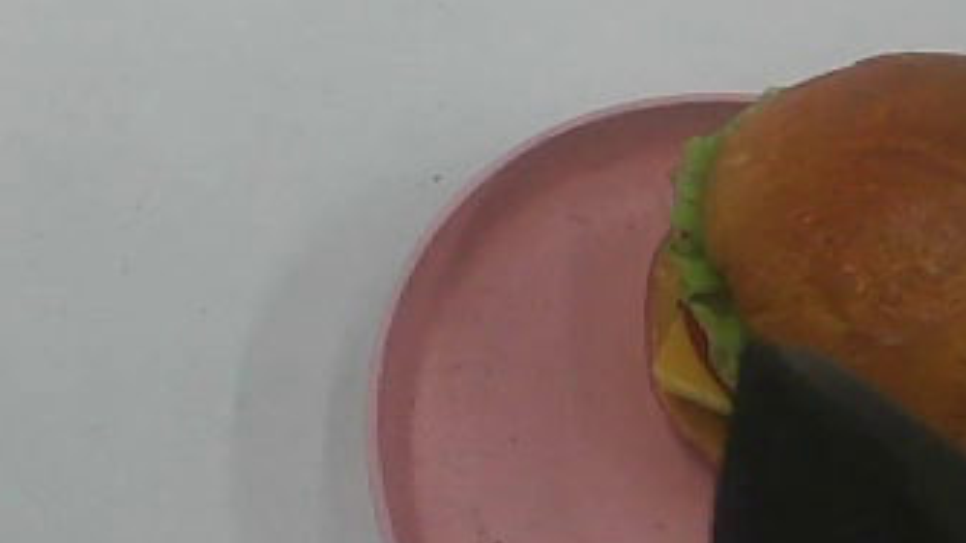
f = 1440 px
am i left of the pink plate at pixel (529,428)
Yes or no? yes
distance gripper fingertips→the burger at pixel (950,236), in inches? Roughly 9.2 inches.
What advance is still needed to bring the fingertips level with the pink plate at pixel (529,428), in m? Something like 0.225 meters.
